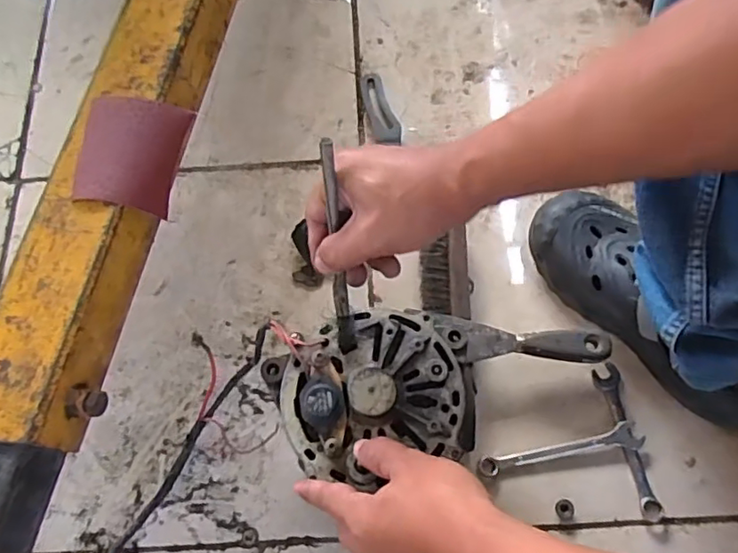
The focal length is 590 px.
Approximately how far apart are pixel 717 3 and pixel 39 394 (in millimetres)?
469

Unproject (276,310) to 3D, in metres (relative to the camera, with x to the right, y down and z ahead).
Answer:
(-0.098, 0.036, 0.628)

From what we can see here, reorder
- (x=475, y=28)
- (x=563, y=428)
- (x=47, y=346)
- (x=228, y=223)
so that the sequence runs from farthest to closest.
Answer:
(x=475, y=28)
(x=228, y=223)
(x=563, y=428)
(x=47, y=346)

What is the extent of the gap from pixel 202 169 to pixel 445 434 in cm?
43.8

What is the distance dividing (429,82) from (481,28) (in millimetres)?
109

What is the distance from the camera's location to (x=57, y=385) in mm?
439

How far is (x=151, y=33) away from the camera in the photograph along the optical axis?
0.545 meters

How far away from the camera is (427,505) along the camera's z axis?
1.071 feet

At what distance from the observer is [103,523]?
1.819 ft

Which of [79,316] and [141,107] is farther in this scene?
[141,107]

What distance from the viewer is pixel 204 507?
1.836 feet

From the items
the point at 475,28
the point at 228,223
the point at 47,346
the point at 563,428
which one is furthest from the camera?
the point at 475,28

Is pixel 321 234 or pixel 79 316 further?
pixel 79 316

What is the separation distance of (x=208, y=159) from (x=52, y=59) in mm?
255

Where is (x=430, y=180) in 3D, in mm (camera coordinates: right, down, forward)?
(35, -55, 339)

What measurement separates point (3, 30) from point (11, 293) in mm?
495

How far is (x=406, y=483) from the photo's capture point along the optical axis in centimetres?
34.3

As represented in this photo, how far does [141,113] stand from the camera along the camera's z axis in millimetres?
510

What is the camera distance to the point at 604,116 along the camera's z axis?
0.917 feet

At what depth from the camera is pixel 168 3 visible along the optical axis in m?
0.554

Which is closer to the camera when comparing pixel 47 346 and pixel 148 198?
pixel 47 346

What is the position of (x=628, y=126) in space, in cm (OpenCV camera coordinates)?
(12.1, -7.0, 27.5)

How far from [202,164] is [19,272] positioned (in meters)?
0.275
